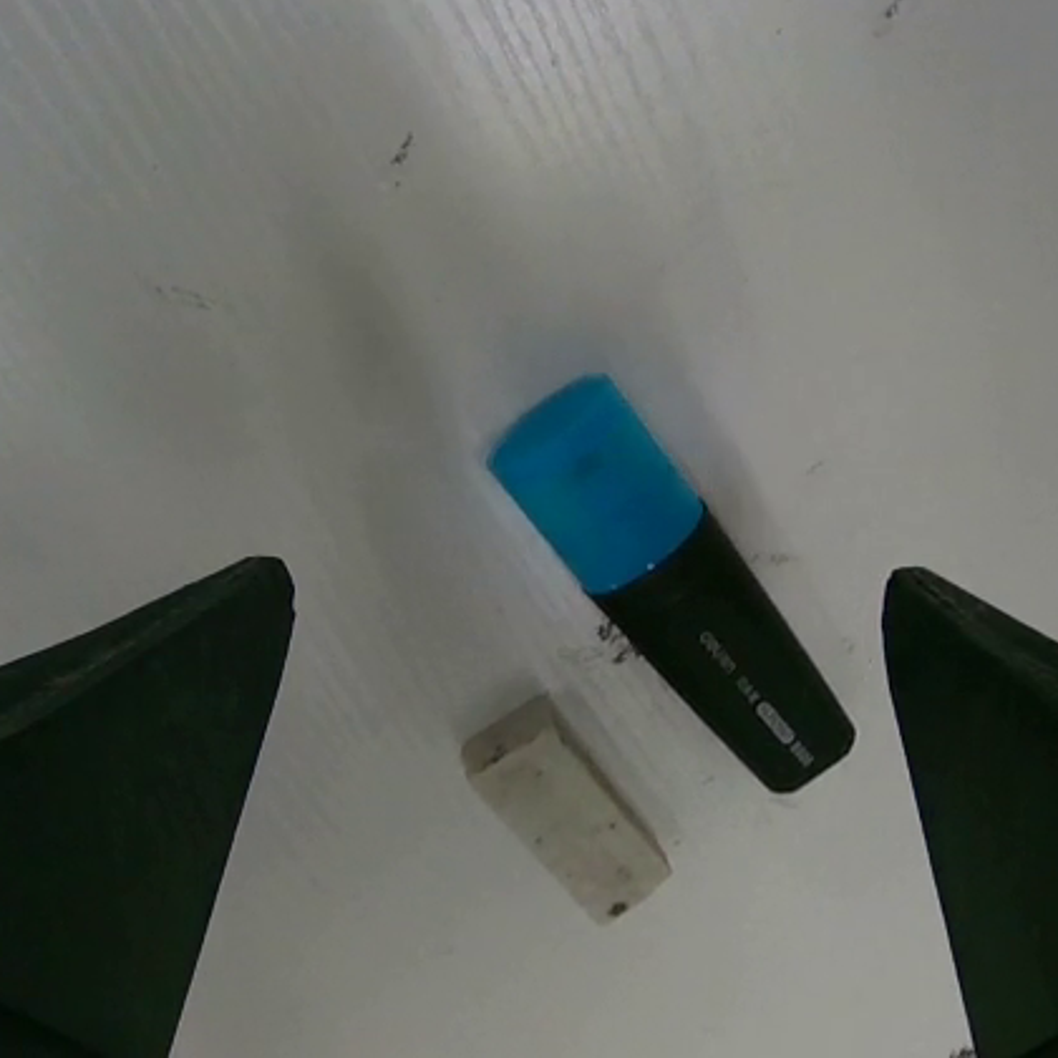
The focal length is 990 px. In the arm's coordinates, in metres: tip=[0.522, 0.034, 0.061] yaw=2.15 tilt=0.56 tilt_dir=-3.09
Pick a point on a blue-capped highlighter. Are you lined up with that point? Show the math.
Blue-capped highlighter: at (580, 459)
Going straight down, the gripper lands at: (546, 519)
Error right in the picture ≈ 0.006 m
Error up in the picture ≈ 0.011 m
Picture right, in the arm's axes = (cos(yaw), sin(yaw)) = (cos(2.15), sin(2.15)) = (-0.547, 0.837)
Picture up, in the arm's axes = (-sin(yaw), cos(yaw)) = (-0.837, -0.547)
Move = error right × picture right + error up × picture up = 0.006 × (-0.547, 0.837) + 0.011 × (-0.837, -0.547) = (-0.012, -0.001) m
Goal = tip + move = (0.522, 0.034) + (-0.012, -0.001) = (0.510, 0.033) m
Distance to move = √((-0.012)² + (-0.001)²) = 0.012 m
Lined up (within 0.02 m)? 0.012 < 0.02, so yes
